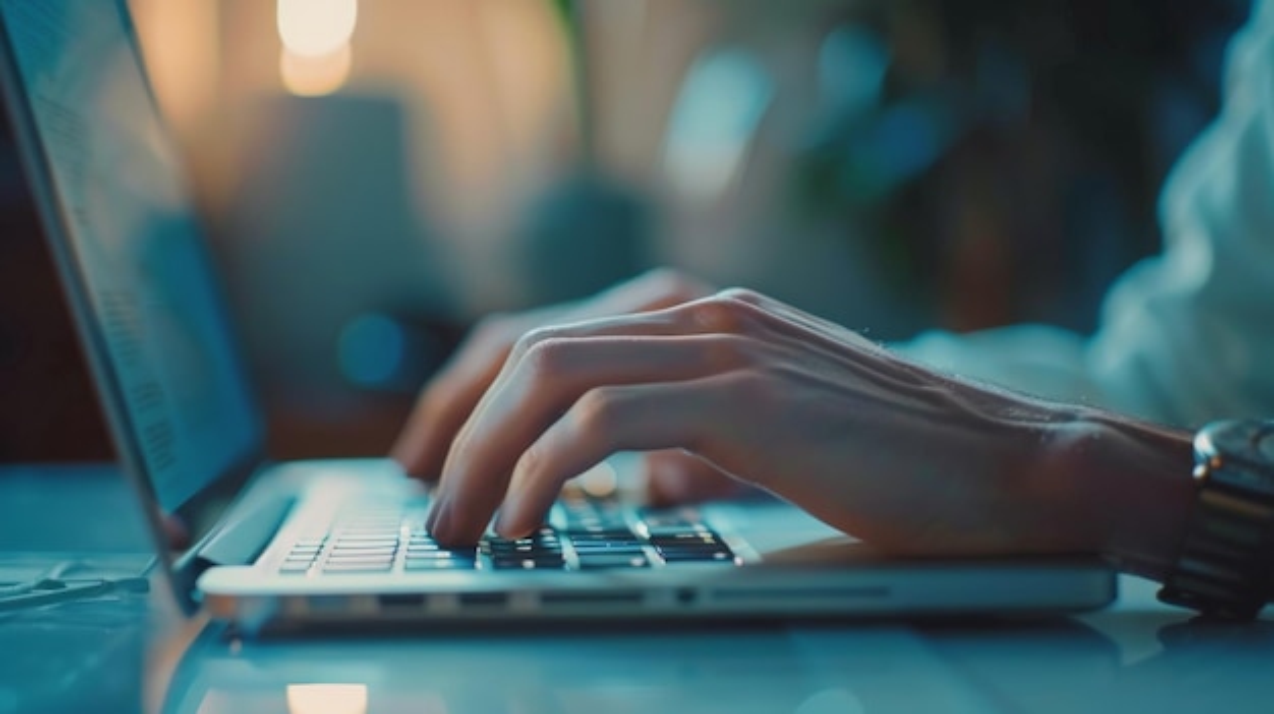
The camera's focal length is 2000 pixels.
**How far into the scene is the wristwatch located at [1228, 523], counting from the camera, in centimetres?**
About 49.8 centimetres.

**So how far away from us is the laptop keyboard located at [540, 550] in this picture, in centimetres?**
About 51.3 centimetres.

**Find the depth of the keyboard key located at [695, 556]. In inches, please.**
About 19.9 inches.

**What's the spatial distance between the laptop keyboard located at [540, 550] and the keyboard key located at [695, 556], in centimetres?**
About 4.0 centimetres.

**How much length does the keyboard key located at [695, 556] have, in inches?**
About 0.7 inches.

